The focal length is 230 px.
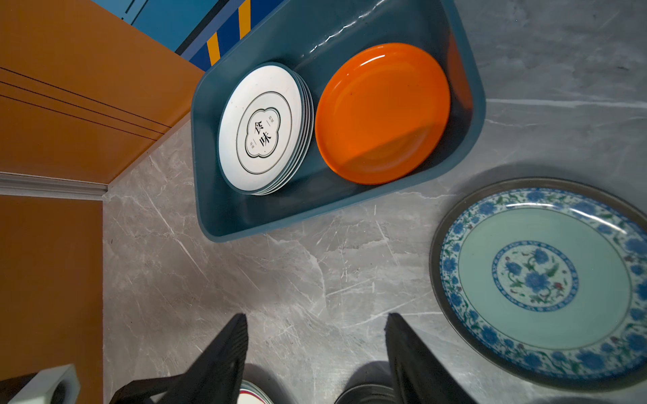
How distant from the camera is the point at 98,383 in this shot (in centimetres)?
59.7

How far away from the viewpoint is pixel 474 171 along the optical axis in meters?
0.225

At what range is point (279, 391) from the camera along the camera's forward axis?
12.42 inches

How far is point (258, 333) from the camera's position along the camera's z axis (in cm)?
34.3

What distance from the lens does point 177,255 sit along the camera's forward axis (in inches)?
18.72

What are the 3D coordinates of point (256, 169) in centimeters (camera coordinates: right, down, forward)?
(-8.7, -3.7, 33.6)

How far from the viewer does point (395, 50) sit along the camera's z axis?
0.250 meters

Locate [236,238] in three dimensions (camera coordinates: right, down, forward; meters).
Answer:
(-0.099, 0.050, 0.283)

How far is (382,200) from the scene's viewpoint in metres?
0.267

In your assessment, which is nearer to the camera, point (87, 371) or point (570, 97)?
point (570, 97)

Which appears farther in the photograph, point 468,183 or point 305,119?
point 305,119

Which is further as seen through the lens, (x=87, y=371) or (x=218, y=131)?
(x=87, y=371)

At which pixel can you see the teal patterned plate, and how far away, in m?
(539, 276), 0.193 m

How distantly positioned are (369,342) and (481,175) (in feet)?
0.676

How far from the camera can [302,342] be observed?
0.304 meters

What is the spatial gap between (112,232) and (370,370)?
0.767m

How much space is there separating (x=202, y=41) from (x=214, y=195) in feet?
0.855

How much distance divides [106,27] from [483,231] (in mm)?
564
